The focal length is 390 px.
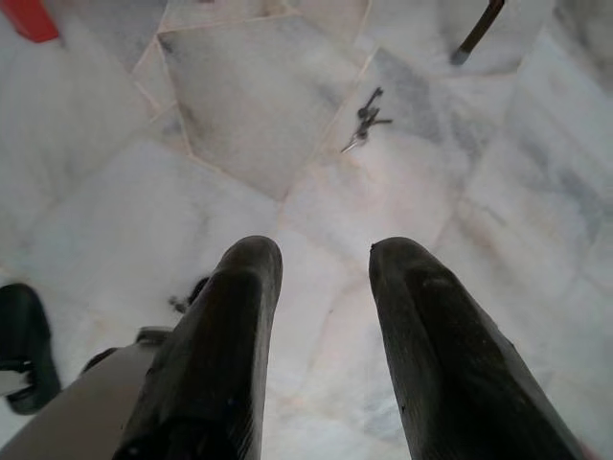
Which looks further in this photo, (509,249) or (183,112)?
(509,249)

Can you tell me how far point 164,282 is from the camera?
0.634 m

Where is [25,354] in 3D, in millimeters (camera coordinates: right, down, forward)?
(-417, 206, 576)

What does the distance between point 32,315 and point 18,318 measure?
0.017 metres

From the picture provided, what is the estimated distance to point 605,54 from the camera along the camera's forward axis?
82.3 centimetres

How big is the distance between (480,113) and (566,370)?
57.8cm

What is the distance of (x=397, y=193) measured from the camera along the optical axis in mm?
703

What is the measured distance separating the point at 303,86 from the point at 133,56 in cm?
28.7

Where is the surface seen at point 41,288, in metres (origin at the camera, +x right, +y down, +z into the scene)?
(-0.415, 0.114, 0.610)

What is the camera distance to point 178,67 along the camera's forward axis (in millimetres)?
654

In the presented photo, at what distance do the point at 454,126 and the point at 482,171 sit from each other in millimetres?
102

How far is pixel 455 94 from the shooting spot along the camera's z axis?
2.396 ft

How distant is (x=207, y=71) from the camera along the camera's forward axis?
0.661 metres

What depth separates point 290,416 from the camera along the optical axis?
655mm

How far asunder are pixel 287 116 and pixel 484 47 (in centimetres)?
41.7

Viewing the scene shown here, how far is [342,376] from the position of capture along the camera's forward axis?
2.202ft

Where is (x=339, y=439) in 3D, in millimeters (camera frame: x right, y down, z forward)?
(64, 388, 666)

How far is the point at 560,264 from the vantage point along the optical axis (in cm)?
78.2

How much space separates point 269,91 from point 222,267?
642mm

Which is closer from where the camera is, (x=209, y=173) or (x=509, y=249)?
(x=209, y=173)
